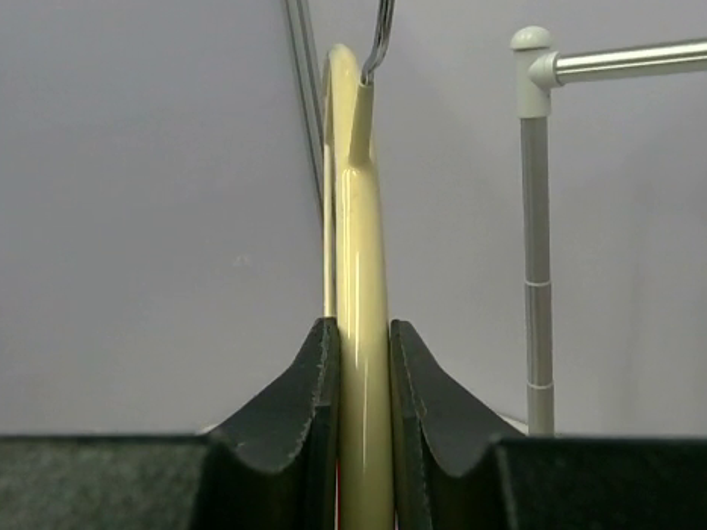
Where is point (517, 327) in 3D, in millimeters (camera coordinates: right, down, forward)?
(235, 90, 846)

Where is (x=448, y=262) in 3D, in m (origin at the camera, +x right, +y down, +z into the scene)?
(0.145, -0.004, 0.900)

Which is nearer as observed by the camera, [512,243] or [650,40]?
[650,40]

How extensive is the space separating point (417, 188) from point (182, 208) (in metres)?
0.35

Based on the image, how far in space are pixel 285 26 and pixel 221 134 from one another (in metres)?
0.21

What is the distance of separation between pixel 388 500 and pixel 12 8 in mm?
801

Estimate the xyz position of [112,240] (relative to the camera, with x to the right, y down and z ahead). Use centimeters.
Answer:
(-33.0, -3.4, 82.2)

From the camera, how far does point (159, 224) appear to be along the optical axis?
864 millimetres

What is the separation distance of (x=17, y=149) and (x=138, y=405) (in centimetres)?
39.0

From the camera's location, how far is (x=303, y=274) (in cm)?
105.2

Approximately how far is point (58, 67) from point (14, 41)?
0.05 meters

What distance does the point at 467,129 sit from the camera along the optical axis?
2.613 ft

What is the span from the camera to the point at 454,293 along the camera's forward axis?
0.91 meters

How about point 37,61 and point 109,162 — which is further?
point 109,162

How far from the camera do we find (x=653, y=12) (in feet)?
1.91

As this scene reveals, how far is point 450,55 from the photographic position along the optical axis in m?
0.78

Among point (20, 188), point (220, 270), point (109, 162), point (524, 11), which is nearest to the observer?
point (524, 11)

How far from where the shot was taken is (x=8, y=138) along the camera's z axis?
2.369 ft

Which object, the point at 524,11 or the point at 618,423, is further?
the point at 618,423

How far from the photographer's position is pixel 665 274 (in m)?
0.66

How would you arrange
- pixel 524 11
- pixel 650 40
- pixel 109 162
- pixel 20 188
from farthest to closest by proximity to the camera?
1. pixel 109 162
2. pixel 20 188
3. pixel 524 11
4. pixel 650 40

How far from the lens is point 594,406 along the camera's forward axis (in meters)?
0.79

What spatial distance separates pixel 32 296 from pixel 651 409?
2.616 feet
